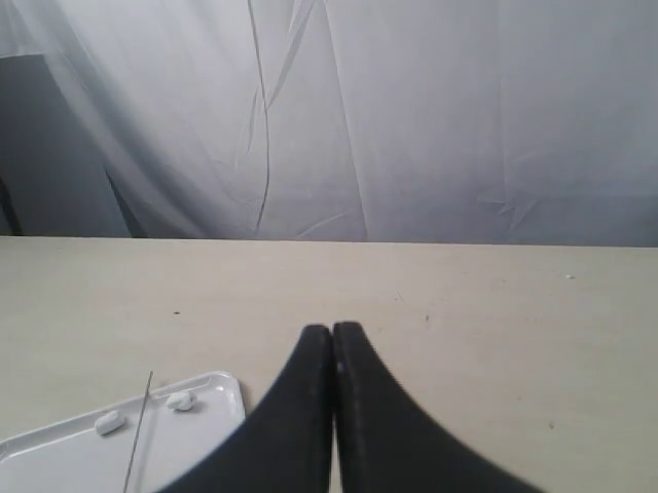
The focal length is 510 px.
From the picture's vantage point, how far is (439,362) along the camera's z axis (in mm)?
542

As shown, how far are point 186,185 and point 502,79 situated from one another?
0.67m

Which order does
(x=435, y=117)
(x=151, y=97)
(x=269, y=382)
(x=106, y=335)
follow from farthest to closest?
(x=151, y=97)
(x=435, y=117)
(x=106, y=335)
(x=269, y=382)

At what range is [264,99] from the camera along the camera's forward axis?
913 millimetres

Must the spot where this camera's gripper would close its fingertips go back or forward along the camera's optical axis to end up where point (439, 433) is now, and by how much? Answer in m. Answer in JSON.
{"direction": "back", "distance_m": 0.047}

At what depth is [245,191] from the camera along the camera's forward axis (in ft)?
3.41

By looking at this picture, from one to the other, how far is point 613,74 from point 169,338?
69.3cm

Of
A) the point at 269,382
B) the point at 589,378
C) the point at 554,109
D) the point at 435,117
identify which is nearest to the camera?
the point at 589,378

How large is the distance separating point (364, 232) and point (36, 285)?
58.2cm

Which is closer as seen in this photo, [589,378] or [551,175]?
[589,378]

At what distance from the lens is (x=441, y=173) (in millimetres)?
864

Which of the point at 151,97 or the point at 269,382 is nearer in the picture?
the point at 269,382

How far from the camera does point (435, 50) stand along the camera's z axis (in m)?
0.77

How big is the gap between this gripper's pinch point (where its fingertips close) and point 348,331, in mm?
14

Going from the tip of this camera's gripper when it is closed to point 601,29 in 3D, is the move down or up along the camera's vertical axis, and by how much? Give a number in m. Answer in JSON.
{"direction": "up", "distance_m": 0.294}

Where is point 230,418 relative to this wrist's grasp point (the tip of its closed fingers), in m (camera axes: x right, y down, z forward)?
(-0.099, 0.161, 0.393)

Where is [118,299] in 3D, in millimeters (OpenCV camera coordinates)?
(-315, 112, 769)

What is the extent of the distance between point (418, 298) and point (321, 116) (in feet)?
1.29

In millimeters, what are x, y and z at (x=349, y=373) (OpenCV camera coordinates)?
(4, 27, 91)

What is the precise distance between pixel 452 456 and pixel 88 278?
886mm

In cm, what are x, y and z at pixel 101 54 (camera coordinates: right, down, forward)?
(-44.3, -33.4, 100.1)

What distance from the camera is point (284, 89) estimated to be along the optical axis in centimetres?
89.0

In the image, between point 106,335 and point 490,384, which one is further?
point 106,335

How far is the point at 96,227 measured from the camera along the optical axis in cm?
124.9

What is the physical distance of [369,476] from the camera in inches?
2.40

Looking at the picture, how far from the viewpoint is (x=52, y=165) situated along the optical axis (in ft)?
3.92

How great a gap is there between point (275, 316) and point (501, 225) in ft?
1.44
